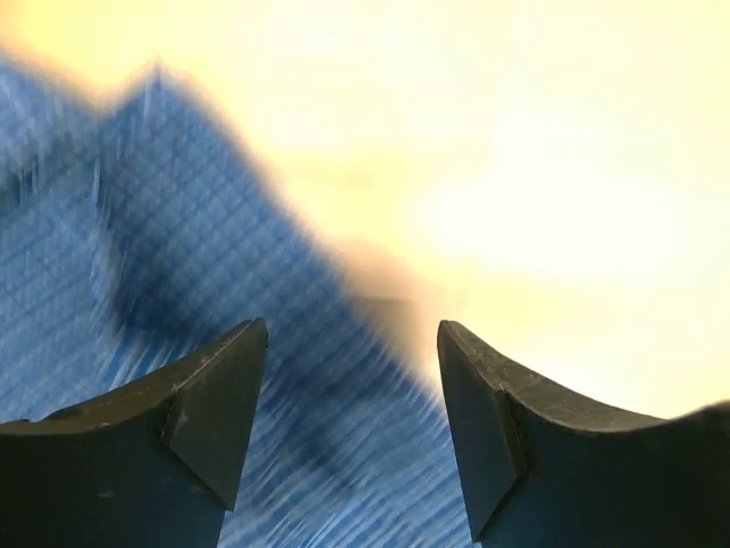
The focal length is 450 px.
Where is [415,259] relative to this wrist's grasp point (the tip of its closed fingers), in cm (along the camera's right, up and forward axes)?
(2.4, 2.4, 2.3)

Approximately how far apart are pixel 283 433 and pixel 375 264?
0.077 metres

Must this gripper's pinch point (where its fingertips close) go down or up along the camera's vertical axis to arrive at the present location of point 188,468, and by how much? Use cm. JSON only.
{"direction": "down", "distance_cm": 2.2}

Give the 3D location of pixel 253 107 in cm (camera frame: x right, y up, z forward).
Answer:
(-4.1, 6.2, 16.0)

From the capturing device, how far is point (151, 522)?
0.245ft

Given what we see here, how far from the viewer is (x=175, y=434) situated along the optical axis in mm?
83

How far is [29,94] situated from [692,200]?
0.251 metres

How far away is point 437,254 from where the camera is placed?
17.3cm

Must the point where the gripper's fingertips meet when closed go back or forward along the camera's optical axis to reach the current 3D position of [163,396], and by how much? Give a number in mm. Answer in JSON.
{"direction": "back", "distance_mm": 66}

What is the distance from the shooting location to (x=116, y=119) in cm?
15.8

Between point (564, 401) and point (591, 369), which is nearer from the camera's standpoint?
point (564, 401)

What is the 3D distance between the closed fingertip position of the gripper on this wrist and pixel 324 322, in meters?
0.026

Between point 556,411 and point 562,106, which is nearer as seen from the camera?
point 556,411

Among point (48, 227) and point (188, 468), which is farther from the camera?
point (48, 227)

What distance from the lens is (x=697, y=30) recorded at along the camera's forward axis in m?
0.166

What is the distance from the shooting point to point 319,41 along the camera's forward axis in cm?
15.9

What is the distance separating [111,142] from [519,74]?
0.496ft

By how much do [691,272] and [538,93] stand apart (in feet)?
0.316

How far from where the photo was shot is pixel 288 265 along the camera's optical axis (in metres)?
0.170

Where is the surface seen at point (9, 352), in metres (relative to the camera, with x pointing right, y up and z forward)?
(-0.136, -0.027, 0.168)

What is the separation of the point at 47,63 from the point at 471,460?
0.187 meters

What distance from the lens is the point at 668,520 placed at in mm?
43

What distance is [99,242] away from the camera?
0.164 meters

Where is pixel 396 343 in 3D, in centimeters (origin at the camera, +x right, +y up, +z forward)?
(1.1, -2.5, 17.7)

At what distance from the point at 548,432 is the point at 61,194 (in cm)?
17.7
